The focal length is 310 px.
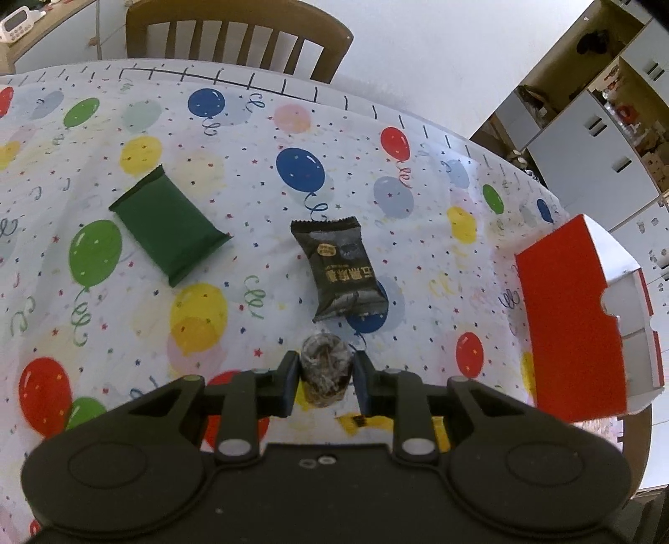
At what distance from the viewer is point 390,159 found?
310 mm

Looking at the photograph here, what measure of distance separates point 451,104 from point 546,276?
990mm

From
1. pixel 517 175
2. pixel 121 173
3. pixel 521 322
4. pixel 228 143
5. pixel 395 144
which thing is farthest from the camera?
pixel 517 175

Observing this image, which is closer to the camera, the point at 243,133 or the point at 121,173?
the point at 121,173

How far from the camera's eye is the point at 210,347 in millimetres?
181

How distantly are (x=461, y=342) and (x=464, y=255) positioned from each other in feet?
0.303

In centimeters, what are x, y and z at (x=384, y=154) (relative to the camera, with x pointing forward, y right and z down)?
(31.1, 6.0, -14.0)

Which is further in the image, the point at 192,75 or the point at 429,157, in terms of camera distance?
the point at 429,157

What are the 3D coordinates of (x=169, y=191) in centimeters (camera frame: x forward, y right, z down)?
(19.9, -11.6, -6.8)

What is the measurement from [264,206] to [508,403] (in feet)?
0.694

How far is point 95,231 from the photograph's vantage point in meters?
0.177

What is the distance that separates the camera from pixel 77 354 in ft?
0.473

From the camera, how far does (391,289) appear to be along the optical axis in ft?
0.804

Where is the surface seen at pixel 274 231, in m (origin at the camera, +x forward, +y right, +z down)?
(0.228, -0.041, -0.040)

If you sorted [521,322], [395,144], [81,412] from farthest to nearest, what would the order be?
[395,144] > [521,322] > [81,412]

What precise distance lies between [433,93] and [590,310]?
101.9cm

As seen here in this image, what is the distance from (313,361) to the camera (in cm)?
13.5

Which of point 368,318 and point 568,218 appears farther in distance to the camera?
point 568,218

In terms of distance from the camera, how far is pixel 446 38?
710 mm

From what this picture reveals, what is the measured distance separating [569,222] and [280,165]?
301mm

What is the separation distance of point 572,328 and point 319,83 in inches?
15.65

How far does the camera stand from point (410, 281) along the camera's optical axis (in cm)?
25.5

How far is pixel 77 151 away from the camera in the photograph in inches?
7.46
